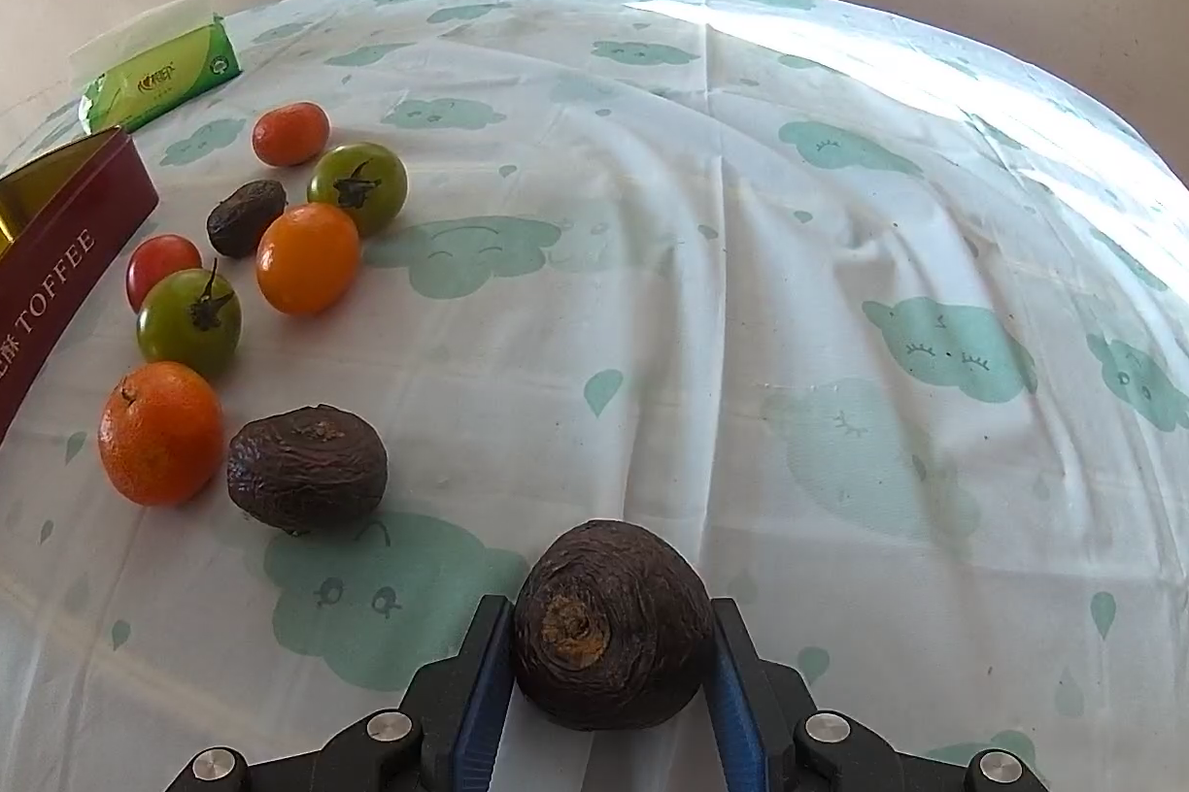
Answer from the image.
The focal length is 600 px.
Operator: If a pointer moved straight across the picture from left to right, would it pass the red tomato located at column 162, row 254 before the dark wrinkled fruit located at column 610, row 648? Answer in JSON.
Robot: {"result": "yes"}
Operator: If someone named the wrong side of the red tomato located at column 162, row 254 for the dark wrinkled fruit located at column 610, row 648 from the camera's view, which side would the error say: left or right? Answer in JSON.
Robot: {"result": "left"}
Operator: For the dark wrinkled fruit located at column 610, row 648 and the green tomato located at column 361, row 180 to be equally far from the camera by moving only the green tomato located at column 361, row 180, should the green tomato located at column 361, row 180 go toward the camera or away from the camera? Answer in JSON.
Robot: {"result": "toward the camera"}
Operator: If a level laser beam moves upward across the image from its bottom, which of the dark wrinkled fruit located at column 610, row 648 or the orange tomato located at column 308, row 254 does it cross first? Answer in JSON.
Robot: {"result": "the dark wrinkled fruit"}
